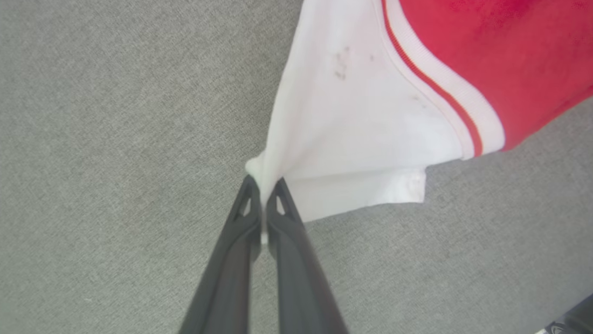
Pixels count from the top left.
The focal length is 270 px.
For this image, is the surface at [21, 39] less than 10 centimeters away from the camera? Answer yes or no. No
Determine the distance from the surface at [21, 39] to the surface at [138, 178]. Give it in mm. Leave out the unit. 139
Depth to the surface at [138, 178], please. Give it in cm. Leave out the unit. 16.6
